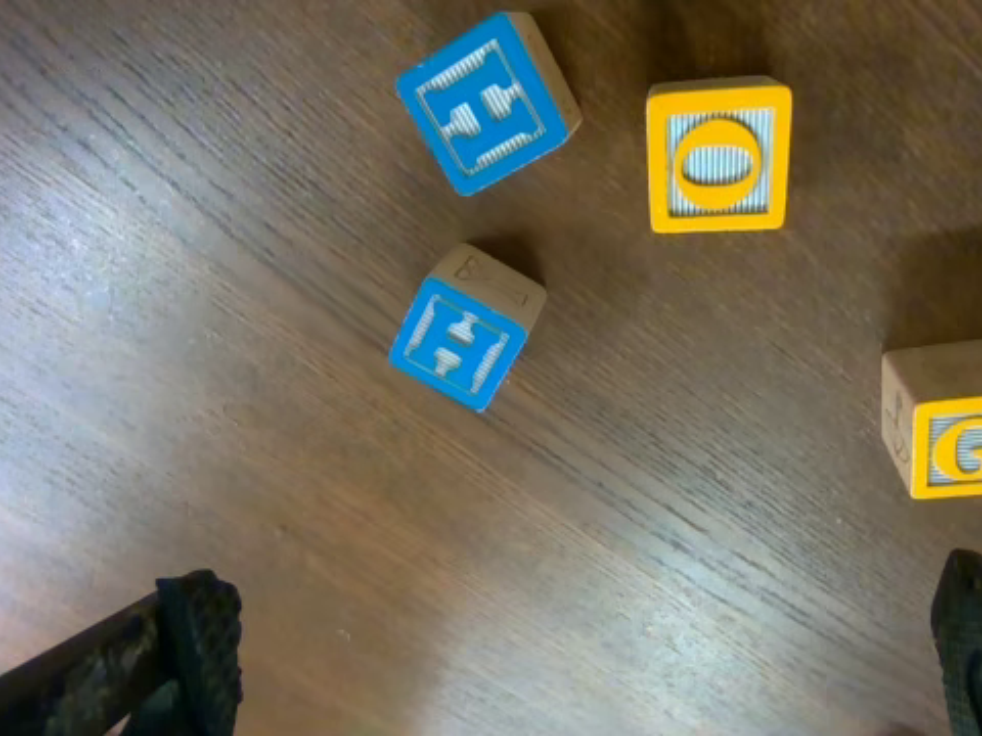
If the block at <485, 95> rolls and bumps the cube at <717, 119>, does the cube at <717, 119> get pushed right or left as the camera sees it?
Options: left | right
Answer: right
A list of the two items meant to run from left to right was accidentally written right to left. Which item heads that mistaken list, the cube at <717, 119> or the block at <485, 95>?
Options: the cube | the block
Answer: the cube
